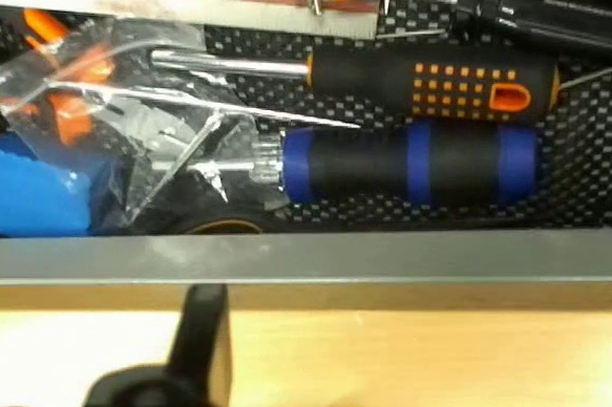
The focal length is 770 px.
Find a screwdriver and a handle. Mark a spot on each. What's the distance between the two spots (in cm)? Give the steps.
Screwdriver: pixel (452, 81), depth: about 37.7 cm
Handle: pixel (435, 163), depth: about 38.8 cm
Offset across the image: about 3.9 cm
Depth offset = 38.8 - 37.7 = 1.1 cm
Total distance = sqrt(offset across the image^2 + depth offset^2) = sqrt(3.9^2 + 1.1^2) = 4.1 cm
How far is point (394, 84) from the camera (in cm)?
38.2
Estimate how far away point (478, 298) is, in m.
0.310
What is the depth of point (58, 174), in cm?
39.3
